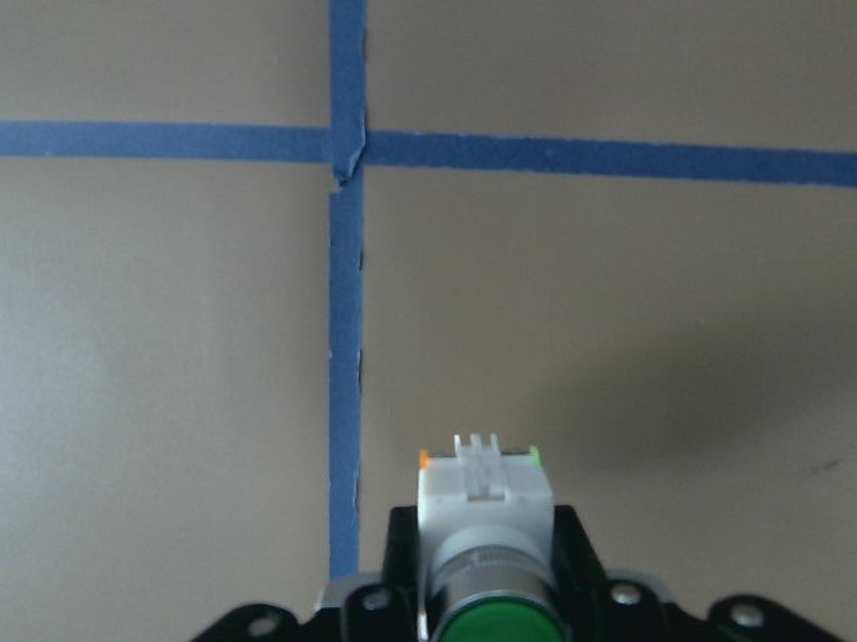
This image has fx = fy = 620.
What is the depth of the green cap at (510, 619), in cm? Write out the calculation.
Real span ≈ 1.8 cm
Edge pixels: (453, 619), (553, 619)
Span in pixels = 553 - 453 = 100 px
Depth = focal length * real span / span in pixels = 620 * 1.8 / 100 = 11.2 cm
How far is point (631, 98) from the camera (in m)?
0.175
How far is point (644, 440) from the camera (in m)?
0.197
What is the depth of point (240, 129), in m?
0.179
